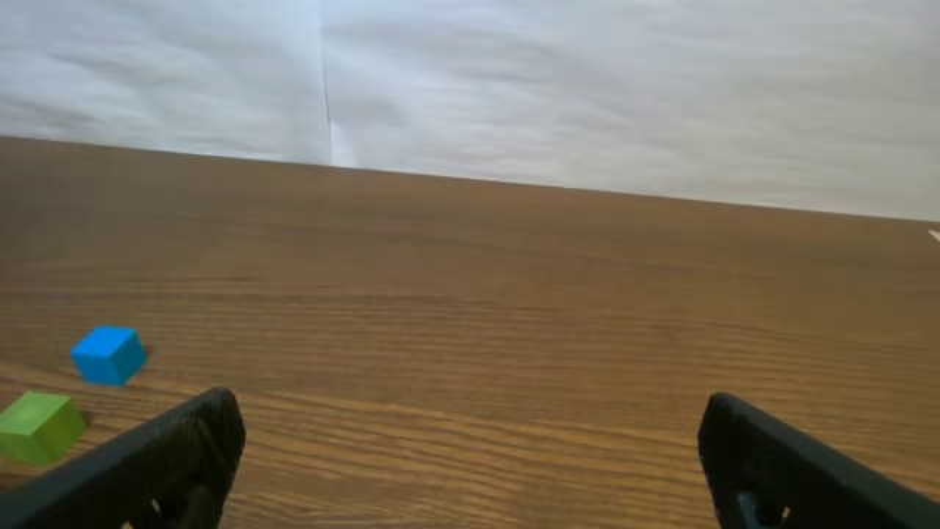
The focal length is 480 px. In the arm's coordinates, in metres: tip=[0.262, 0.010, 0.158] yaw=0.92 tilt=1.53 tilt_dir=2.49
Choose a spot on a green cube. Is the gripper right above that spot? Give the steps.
Green cube: at (40, 420)
Where the gripper would land: below the image
Gap right in the image: about -0.224 m
Gap up in the image: about 0.104 m
Image right, in the arm's axes = (cos(yaw), sin(yaw)) = (cos(0.92), sin(0.92)) = (0.606, 0.796)
Image up, in the arm's axes = (-sin(yaw), cos(yaw)) = (-0.796, 0.606)
Move = gap right * image right + gap up * image up = -0.224 * (0.606, 0.796) + 0.104 * (-0.796, 0.606) = (-0.219, -0.115) m
New position = tip + move = (0.262, 0.010) + (-0.219, -0.115) = (0.043, -0.105) m
Length of the move = sqrt((-0.219)^2 + (-0.115)^2) = 0.247 m
Lined up (within 0.02 m)? 0.247 >= 0.02, so no
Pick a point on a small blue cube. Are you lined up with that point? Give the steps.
Small blue cube: at (109, 354)
Where the gripper would land: below the image
Gap right in the image: about -0.220 m
Gap up in the image: about 0.155 m
Image right, in the arm's axes = (cos(yaw), sin(yaw)) = (cos(0.92), sin(0.92)) = (0.606, 0.796)
Image up, in the arm's axes = (-sin(yaw), cos(yaw)) = (-0.796, 0.606)
Move = gap right * image right + gap up * image up = -0.220 * (0.606, 0.796) + 0.155 * (-0.796, 0.606) = (-0.257, -0.081) m
New position = tip + move = (0.262, 0.010) + (-0.257, -0.081) = (0.005, -0.071) m
Length of the move = sqrt((-0.257)^2 + (-0.081)^2) = 0.269 m
Lined up (within 0.02 m)? 0.269 >= 0.02, so no
